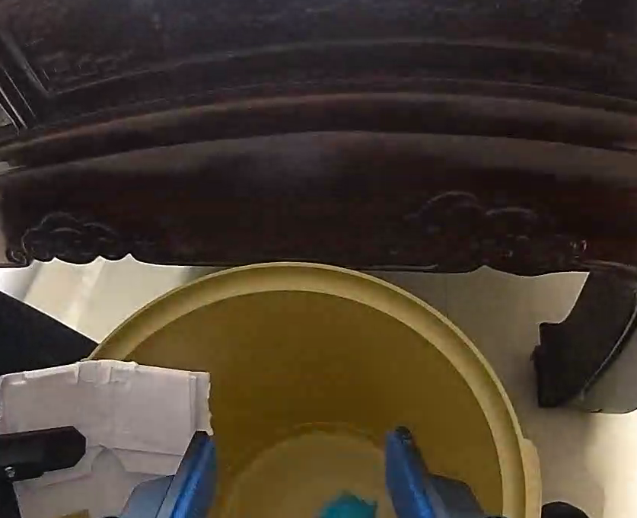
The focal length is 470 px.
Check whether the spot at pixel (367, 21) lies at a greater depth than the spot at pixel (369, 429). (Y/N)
N.
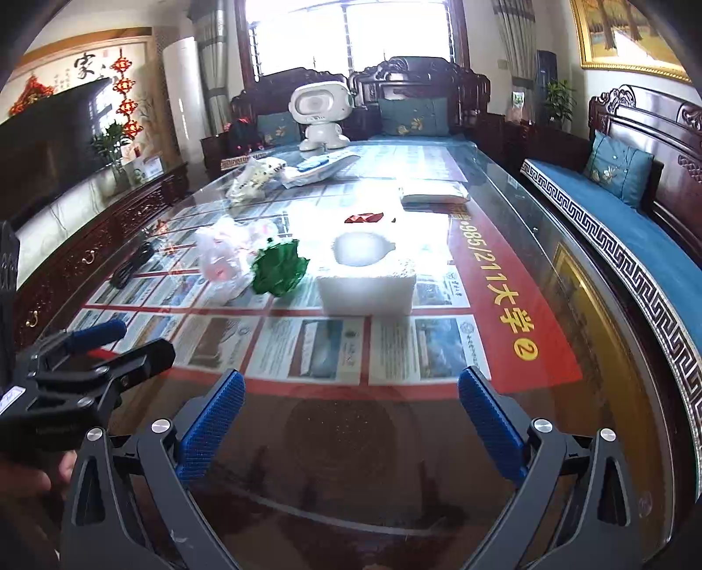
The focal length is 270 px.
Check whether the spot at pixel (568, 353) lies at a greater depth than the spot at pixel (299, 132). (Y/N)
N.
